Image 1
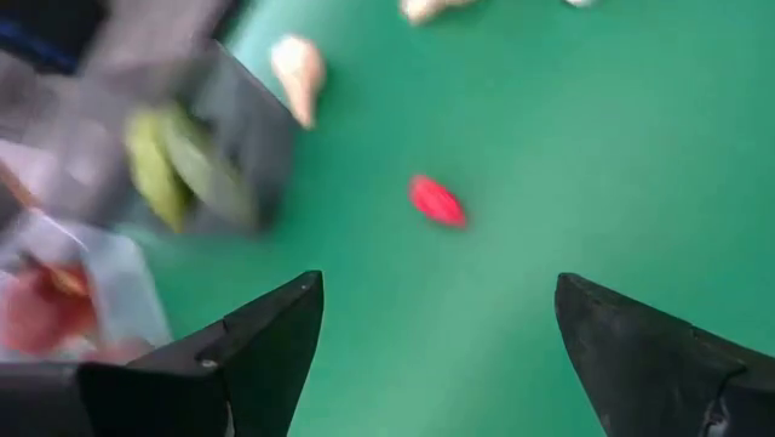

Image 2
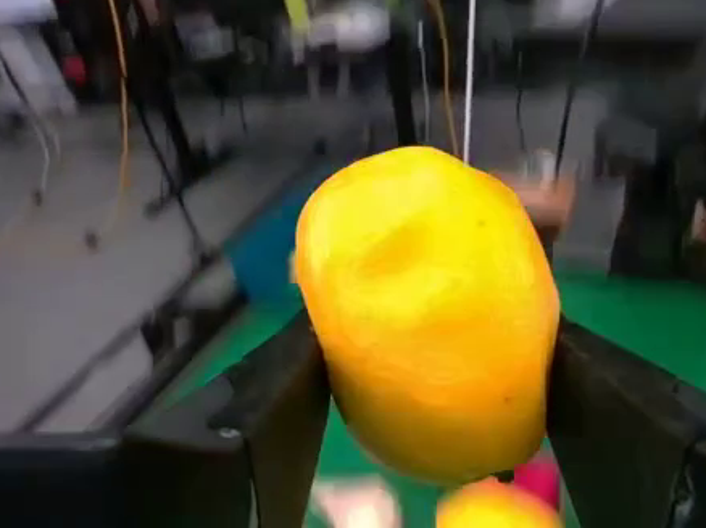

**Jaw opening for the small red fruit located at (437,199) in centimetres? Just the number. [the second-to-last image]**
2.2

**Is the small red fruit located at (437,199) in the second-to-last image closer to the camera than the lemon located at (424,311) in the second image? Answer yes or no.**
no

